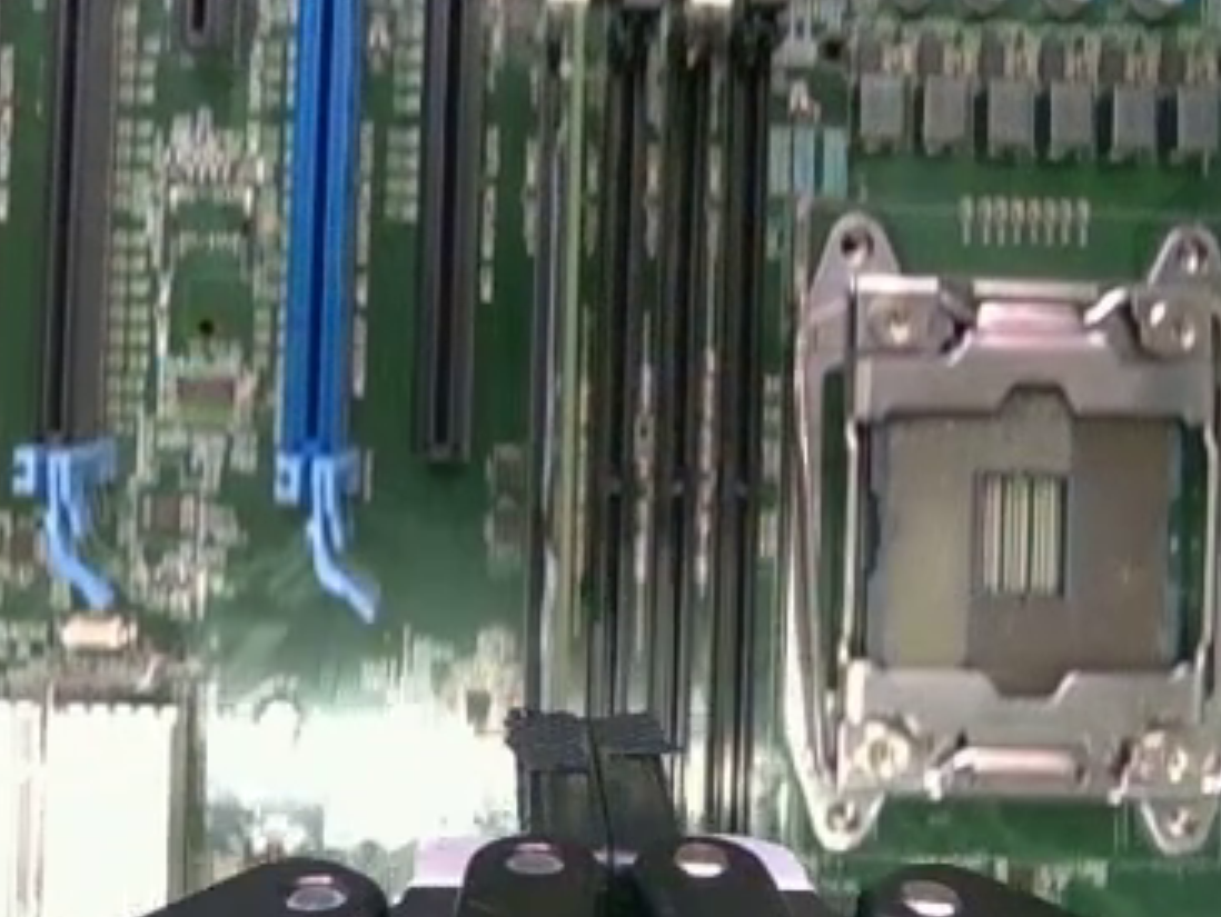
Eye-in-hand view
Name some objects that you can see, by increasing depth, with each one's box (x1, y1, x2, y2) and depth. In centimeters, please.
black memory slot: [584, 10, 651, 717], 21.8 cm
black memory slot: [704, 17, 774, 834], 22.0 cm
black memory slot: [644, 13, 717, 754], 22.0 cm
black memory slot: [524, 30, 577, 707], 22.0 cm

